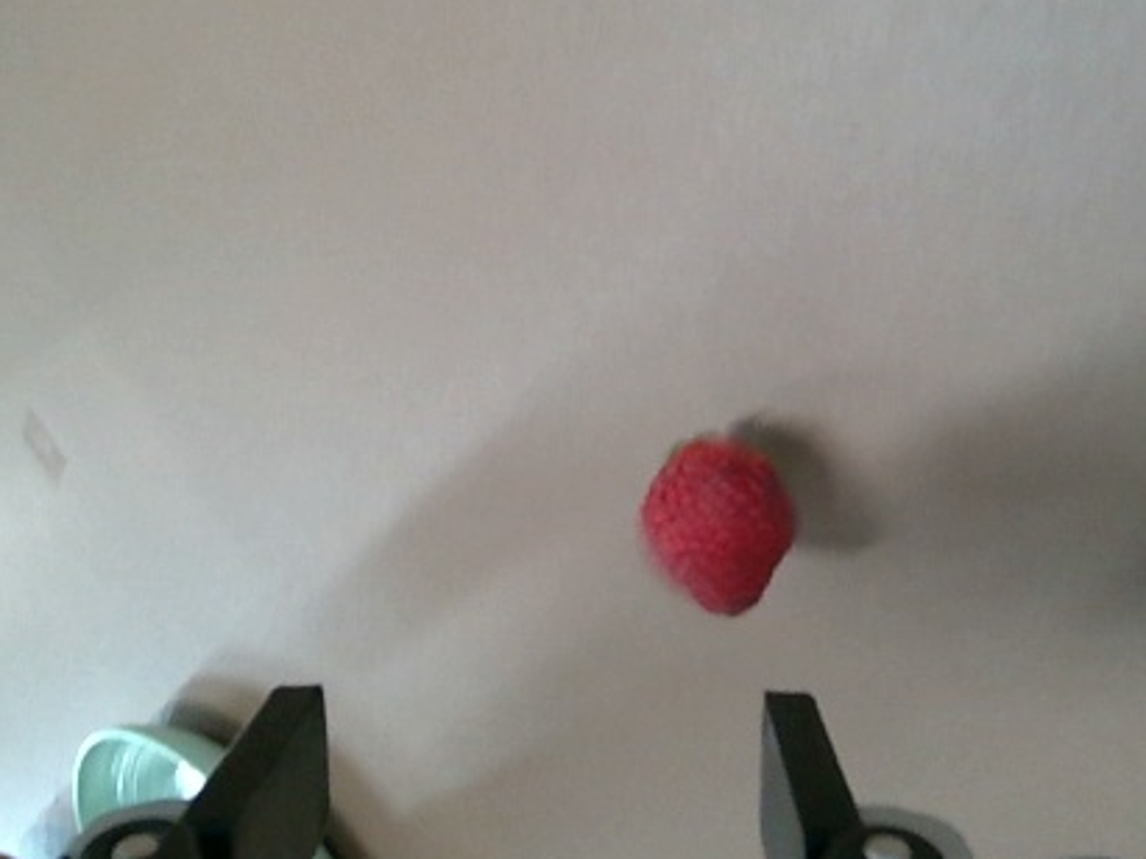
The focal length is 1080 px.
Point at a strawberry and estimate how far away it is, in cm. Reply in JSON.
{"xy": [715, 517], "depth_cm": 22.0}
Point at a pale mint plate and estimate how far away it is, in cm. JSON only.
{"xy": [140, 762], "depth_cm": 46.2}
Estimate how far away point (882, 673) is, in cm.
24.0
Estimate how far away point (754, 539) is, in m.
0.221
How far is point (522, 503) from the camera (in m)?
0.295
